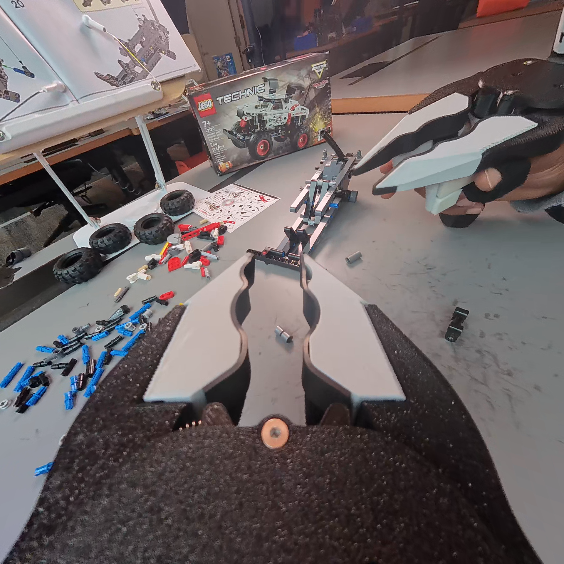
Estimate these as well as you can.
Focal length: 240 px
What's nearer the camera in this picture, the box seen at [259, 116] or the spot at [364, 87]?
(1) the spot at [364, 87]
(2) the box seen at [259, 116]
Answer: 2
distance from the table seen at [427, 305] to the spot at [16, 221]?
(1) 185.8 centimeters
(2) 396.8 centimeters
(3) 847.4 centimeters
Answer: 2
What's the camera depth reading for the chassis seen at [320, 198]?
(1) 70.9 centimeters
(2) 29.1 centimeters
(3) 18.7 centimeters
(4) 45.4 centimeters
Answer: 2
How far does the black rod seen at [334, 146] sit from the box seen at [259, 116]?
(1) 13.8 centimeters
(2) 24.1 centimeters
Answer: 2
